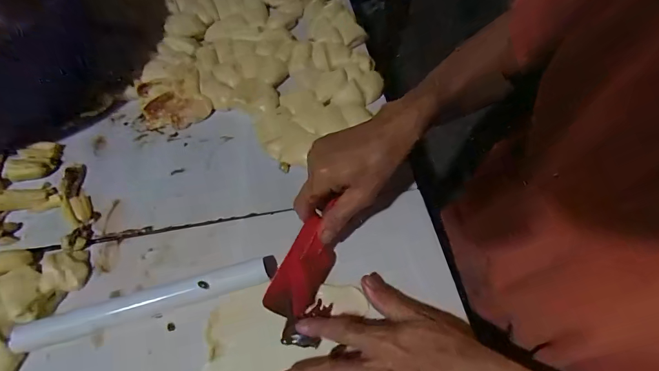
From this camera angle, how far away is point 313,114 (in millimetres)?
495

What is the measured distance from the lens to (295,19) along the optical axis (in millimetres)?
611

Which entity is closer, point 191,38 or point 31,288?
point 31,288

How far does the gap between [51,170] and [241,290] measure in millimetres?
288

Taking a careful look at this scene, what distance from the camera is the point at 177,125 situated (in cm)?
48.8

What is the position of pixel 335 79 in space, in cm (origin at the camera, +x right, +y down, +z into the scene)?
(0.8, -15.5, 53.1)

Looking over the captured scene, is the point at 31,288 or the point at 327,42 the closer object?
the point at 31,288

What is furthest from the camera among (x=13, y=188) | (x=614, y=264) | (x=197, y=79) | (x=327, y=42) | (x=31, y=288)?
(x=327, y=42)

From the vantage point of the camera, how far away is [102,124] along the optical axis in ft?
1.617

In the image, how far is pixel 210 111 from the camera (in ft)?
1.644

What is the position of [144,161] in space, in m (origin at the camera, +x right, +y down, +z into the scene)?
(-0.240, -0.031, 0.474)

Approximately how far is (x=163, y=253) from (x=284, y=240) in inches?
5.25

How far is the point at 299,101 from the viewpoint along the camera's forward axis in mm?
503

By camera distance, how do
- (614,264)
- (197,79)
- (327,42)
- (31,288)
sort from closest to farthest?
1. (614,264)
2. (31,288)
3. (197,79)
4. (327,42)

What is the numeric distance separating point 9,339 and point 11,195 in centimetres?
16.8

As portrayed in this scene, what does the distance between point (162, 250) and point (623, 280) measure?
44.4 centimetres

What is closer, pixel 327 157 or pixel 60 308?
pixel 327 157

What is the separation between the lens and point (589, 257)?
0.324 meters

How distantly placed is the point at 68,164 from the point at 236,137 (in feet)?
0.678

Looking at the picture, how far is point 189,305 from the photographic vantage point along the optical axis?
363 millimetres

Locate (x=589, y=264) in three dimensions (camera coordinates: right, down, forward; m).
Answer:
(0.232, 0.071, 0.322)

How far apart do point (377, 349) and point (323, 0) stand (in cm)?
57.2

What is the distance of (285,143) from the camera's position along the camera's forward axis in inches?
18.43
